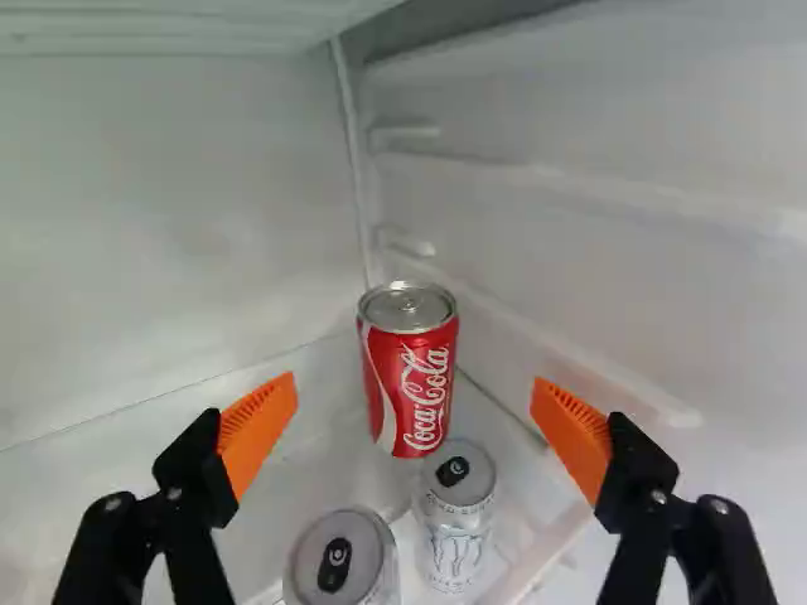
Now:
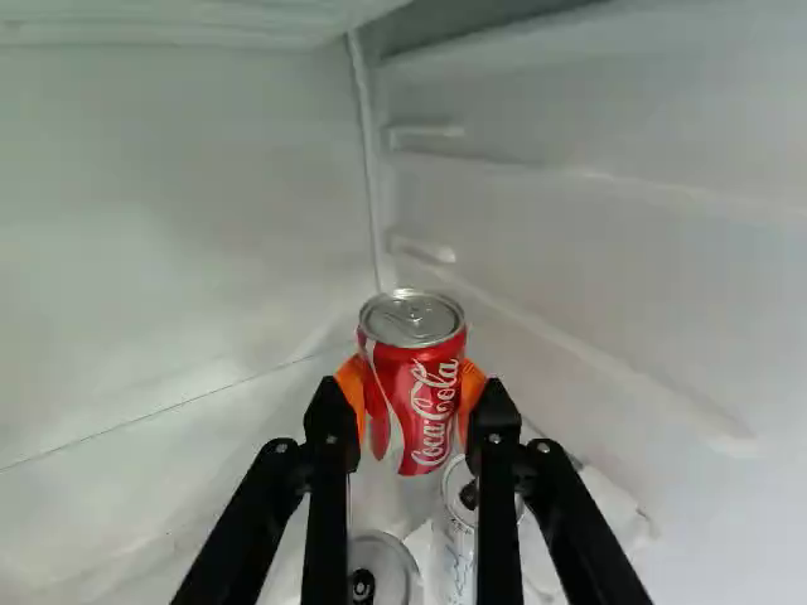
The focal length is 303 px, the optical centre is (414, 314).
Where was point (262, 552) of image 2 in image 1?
on the gripper
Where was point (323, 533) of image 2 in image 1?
on the gripper
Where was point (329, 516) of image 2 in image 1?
on the gripper
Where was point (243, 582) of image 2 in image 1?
on the gripper
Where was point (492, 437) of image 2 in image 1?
on the gripper
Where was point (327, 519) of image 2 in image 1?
on the gripper
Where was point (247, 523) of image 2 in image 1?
on the gripper
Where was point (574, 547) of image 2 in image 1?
on the gripper
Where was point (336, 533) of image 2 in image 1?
on the gripper
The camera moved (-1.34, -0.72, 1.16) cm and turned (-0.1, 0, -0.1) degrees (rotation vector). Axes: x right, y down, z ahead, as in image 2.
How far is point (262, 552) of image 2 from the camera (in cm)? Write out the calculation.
Same point in image 1: it moves with the camera, so can't triangulate
Estimated depth ~ 9.8 cm
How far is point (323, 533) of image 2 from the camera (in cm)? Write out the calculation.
Same point in image 1: it moves with the camera, so can't triangulate
Estimated depth ~ 9.2 cm
